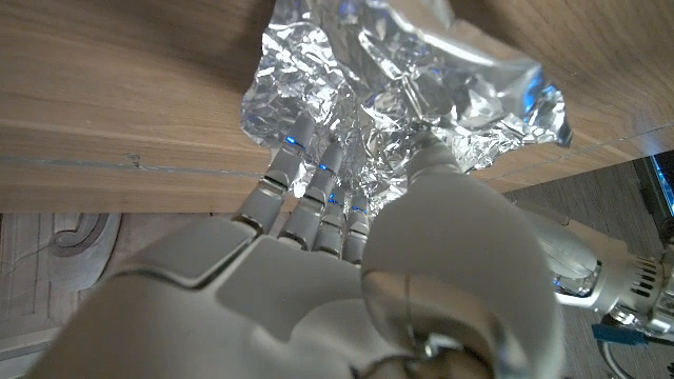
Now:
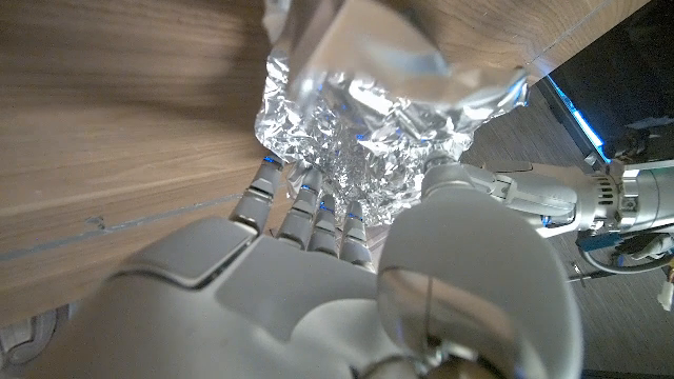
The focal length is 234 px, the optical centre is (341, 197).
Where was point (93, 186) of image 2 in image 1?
[133, 130]
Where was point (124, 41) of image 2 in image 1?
[169, 17]
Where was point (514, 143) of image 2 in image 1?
[581, 215]
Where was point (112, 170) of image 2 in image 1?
[150, 121]
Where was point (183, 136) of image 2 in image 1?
[216, 110]
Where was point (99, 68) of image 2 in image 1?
[145, 35]
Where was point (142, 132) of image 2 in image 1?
[179, 97]
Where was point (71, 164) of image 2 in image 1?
[116, 107]
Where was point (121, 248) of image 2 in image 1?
[153, 185]
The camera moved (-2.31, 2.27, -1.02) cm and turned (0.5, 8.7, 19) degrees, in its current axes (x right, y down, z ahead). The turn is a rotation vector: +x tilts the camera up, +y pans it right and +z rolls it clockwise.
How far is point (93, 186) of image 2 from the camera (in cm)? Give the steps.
In image 1: (133, 130)
Lens distortion: small
Without the rotation = (133, 130) rotated by (-0.5, -8.7, -19) degrees = (46, 211)
Parallax in x = 46 - 93 = -47 px
Pixels from centre = 46 - 341 = -295 px
Depth = (focal length * move right - pixels from centre * move ahead) / parallax = (234 * (-2.31) - (-295) * (-1.02)) / (-47) = (-540.54 - 300.9) / (-47) = -841.44 / (-47) = 17.9 cm
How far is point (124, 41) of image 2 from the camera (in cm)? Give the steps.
In image 1: (169, 17)
Lens distortion: small, but non-square pixels can throw off triangulation
Estimated depth: about 11.8 cm
